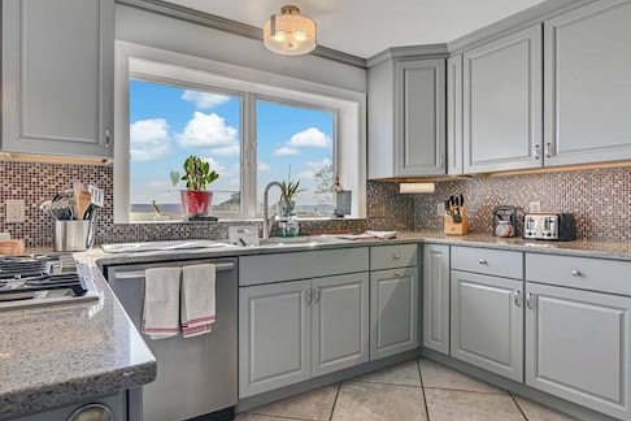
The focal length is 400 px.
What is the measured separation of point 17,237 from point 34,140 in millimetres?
540

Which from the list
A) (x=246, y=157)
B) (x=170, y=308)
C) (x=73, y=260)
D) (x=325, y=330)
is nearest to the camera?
(x=73, y=260)

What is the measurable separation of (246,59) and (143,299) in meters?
1.75

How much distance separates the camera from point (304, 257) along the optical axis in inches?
92.0

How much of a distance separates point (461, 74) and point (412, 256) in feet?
4.53

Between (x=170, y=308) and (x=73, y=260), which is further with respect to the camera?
(x=170, y=308)

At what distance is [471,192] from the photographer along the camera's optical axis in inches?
128

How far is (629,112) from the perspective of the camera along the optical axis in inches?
83.5

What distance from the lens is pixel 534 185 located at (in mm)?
2853

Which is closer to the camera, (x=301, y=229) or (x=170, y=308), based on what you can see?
(x=170, y=308)

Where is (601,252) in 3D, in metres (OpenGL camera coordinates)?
(1.39, -0.20, -1.97)

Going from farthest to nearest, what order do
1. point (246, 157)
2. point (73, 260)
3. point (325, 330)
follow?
1. point (246, 157)
2. point (325, 330)
3. point (73, 260)

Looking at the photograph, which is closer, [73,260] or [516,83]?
[73,260]

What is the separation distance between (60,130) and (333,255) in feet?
5.15

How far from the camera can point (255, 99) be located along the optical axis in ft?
9.74

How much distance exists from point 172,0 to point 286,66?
89cm

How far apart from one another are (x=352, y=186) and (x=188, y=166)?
55.2 inches

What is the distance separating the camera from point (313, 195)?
3.36m

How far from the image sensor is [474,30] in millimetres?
2780

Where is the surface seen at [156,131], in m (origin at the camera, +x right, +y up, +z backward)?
(-1.05, 0.52, -2.61)

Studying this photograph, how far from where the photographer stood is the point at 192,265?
75.8 inches

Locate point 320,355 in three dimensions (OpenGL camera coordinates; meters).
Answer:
(0.02, -0.86, -2.41)

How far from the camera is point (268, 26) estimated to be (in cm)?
229
